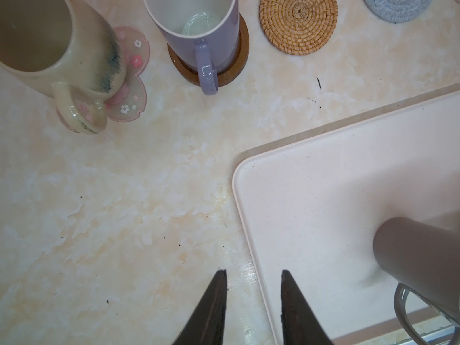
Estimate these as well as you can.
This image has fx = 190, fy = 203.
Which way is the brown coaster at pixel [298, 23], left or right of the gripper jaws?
Right
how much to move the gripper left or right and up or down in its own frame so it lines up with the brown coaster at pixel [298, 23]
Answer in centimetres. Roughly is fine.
Right 7 centimetres, up 14 centimetres
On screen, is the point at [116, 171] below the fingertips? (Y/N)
N
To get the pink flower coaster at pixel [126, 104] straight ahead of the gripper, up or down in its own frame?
Up
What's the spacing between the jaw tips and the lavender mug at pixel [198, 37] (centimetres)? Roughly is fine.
Approx. 19 centimetres
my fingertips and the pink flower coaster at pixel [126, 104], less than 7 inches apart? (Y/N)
N
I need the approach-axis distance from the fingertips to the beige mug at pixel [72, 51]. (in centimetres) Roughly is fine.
Approx. 14 centimetres
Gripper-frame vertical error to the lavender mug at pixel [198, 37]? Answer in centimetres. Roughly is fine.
Up 11 centimetres
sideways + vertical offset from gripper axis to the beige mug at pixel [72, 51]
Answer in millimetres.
Left 163 millimetres, up 99 millimetres
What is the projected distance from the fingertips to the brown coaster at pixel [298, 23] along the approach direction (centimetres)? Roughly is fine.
Approx. 26 centimetres
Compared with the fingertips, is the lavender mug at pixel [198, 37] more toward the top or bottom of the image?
Top
